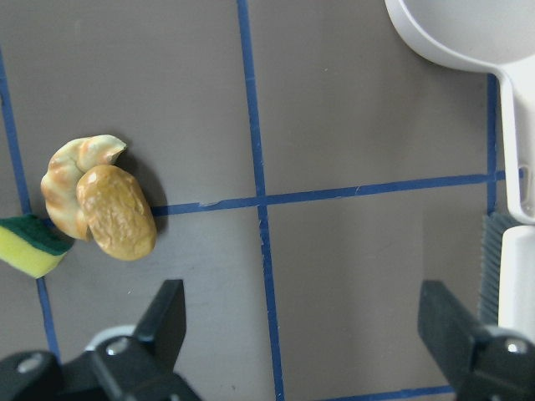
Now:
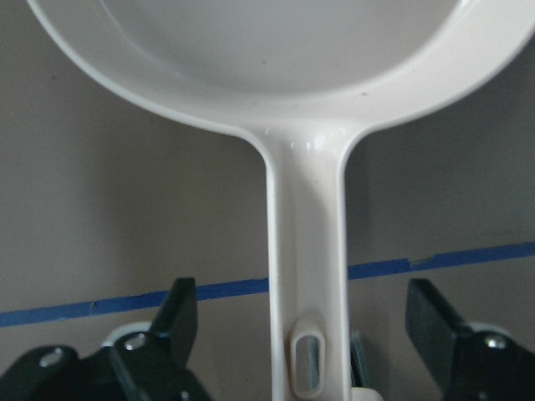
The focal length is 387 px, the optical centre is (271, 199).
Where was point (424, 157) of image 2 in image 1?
out of view
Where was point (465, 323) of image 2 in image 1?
on the gripper
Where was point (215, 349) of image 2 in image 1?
[425, 233]
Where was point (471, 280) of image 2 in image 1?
out of view
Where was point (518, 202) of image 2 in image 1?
out of view
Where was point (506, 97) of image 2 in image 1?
out of view
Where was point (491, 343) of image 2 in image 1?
on the gripper
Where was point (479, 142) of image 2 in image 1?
out of view
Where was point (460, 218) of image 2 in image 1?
out of view
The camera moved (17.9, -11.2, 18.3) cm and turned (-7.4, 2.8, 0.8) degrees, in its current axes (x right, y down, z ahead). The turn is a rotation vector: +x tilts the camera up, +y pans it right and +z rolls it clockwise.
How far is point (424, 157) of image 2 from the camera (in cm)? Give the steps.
In image 1: out of view, so can't triangulate
Depth: about 22.6 cm
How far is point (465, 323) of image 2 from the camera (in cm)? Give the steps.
In image 1: it moves with the camera, so can't triangulate
Depth: about 10.8 cm
